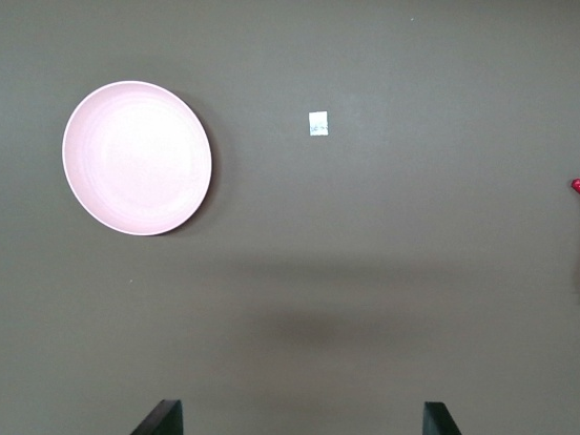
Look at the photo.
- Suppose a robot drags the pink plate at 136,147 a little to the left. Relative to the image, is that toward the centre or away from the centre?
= away from the centre
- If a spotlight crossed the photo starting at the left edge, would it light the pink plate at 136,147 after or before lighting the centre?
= before
